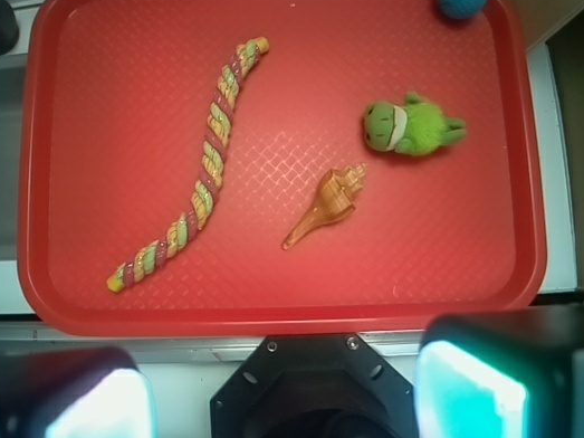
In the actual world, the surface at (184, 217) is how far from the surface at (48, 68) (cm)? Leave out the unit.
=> 17.7
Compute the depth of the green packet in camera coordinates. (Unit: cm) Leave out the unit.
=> no green packet in view
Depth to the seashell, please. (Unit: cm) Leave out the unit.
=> 27.2
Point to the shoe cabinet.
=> no shoe cabinet in view
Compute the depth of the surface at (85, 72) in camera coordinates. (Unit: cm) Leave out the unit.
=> 30.2
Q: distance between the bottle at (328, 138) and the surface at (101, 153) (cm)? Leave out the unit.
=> not in view
